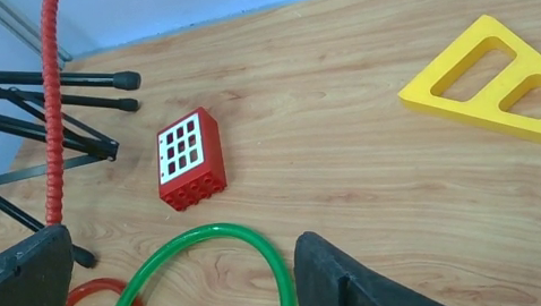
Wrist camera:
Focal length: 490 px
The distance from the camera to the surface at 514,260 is 13 inches.
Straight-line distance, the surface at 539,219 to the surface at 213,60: 16 inches.
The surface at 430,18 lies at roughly 19 inches from the camera.
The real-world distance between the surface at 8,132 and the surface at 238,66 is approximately 11 inches.
